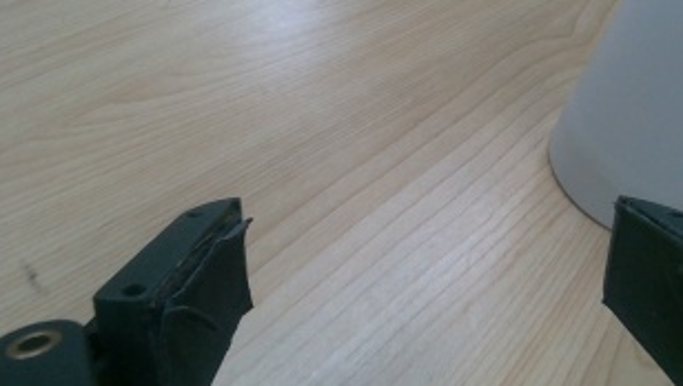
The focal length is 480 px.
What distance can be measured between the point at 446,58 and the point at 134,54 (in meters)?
0.160

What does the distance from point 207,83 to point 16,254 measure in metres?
0.108

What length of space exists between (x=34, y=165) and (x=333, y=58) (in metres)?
0.143

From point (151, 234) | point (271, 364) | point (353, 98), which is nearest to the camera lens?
point (271, 364)

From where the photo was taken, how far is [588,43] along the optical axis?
0.879 ft

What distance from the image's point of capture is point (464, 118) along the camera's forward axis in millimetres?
230

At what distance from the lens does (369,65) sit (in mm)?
249

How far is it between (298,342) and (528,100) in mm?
165

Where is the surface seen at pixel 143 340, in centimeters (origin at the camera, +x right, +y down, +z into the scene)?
(-2.6, 2.0, 6.6)

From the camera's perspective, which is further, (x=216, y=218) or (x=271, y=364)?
(x=271, y=364)

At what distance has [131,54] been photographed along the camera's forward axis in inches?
9.74

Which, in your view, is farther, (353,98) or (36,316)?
(353,98)

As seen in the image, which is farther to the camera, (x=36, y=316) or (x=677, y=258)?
(x=36, y=316)

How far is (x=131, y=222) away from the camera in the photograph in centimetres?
19.2

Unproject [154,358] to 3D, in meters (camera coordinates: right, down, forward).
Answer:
(-0.025, 0.022, 0.066)

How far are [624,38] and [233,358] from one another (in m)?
0.176

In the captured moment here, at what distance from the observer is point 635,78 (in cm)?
16.1

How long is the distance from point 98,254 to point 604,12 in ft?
0.997

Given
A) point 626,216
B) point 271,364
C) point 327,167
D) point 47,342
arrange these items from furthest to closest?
point 327,167, point 271,364, point 626,216, point 47,342

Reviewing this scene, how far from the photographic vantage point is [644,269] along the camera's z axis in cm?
8.3

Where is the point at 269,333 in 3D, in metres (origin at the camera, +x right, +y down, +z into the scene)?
(-0.025, 0.049, 0.167)

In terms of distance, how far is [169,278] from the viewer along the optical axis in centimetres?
7.0

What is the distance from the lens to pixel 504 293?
0.178m
